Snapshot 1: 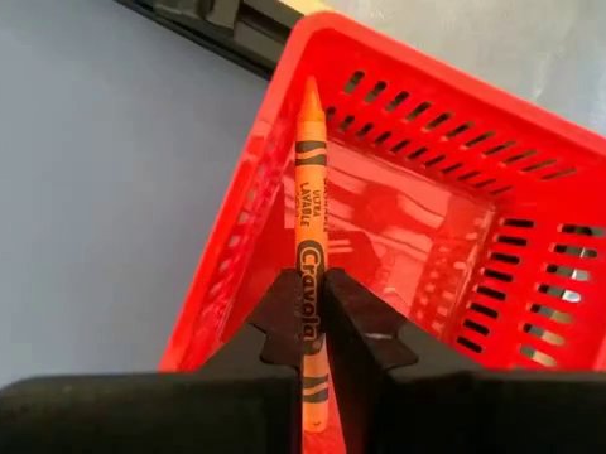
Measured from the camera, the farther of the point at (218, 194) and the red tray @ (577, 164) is the point at (218, 194).
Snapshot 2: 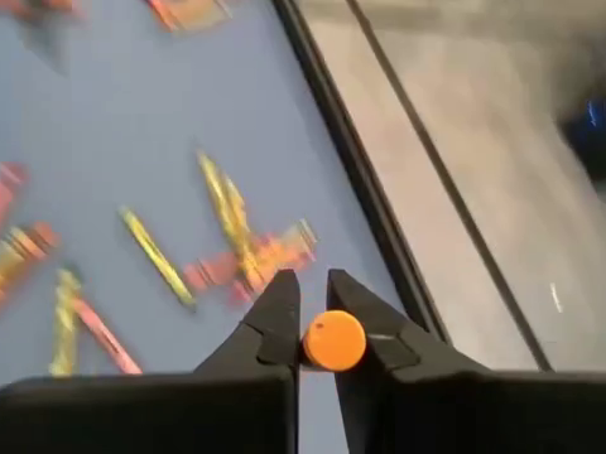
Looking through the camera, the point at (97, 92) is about 34 cm away.
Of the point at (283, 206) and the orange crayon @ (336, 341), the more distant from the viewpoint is the point at (283, 206).
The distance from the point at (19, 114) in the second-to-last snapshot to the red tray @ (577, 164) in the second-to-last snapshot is 18 cm.
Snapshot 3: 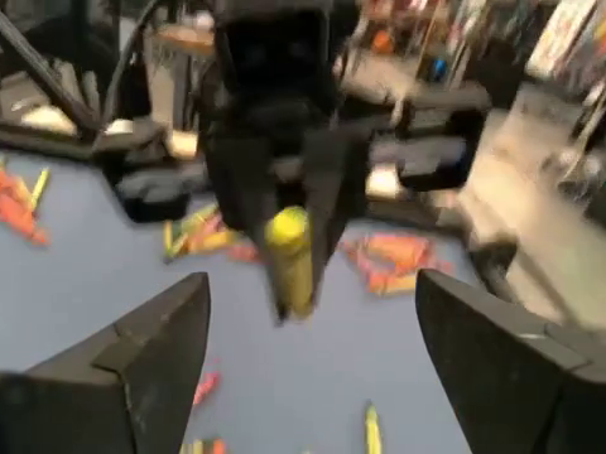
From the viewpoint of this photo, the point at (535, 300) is 207 cm away.
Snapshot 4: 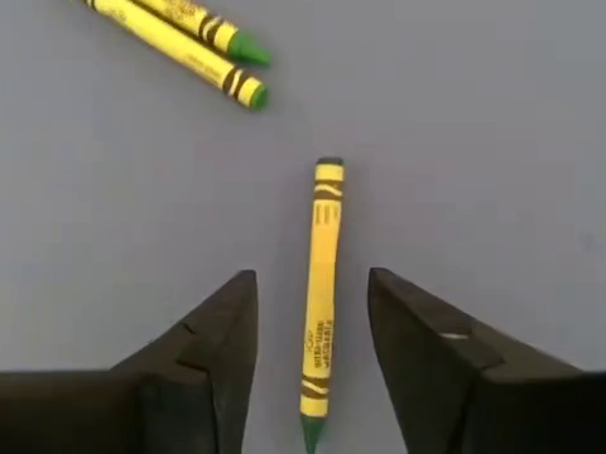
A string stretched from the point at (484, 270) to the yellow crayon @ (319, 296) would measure 5 cm.
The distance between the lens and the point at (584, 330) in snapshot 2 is 179 cm.
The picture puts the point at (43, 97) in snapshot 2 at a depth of 31 cm.
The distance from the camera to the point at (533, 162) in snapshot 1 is 13 cm.
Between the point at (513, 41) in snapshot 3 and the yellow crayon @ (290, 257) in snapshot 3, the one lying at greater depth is the point at (513, 41) in snapshot 3.
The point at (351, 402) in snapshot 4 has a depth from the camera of 13 cm.
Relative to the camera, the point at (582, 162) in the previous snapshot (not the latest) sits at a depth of 341 cm.
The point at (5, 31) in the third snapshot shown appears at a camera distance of 47 cm.
